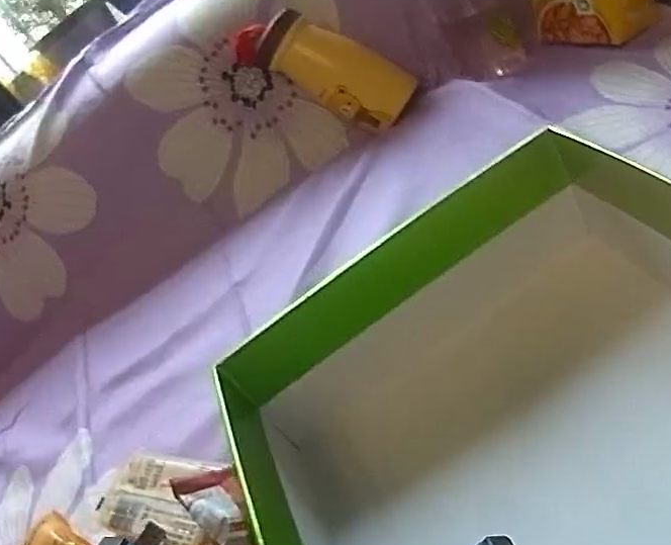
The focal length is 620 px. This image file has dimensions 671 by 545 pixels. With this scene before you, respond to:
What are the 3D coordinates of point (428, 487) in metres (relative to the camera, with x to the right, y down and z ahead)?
(0.042, 0.094, 0.263)

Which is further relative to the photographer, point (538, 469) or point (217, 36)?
point (217, 36)

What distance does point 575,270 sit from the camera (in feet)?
1.031

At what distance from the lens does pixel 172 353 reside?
0.472 metres

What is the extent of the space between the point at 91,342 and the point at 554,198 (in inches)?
17.72

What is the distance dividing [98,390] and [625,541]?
1.419 ft

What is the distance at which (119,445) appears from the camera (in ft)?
1.386

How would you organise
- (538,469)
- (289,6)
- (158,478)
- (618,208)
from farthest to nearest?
(289,6) → (158,478) → (618,208) → (538,469)

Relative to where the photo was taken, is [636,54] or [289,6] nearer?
[636,54]

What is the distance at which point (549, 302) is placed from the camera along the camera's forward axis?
1.012 feet

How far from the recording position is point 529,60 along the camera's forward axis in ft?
1.729

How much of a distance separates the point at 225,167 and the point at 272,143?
0.170ft

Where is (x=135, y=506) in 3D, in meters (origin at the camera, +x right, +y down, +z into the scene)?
(-0.120, 0.137, 0.341)

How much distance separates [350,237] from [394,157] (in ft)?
0.298

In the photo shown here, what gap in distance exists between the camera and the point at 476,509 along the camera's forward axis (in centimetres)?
24.3

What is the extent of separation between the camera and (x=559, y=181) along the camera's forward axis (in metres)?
0.304

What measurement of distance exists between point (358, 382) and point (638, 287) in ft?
0.497

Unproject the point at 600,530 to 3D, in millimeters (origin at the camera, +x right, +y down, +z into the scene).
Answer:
(103, 94, 207)

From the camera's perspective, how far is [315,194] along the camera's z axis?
0.530 metres

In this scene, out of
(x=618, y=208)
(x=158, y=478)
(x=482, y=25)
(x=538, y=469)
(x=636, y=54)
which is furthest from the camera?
(x=482, y=25)

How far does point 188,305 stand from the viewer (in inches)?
20.15

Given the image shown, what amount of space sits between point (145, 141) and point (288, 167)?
148 mm

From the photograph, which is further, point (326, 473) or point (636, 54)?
point (636, 54)
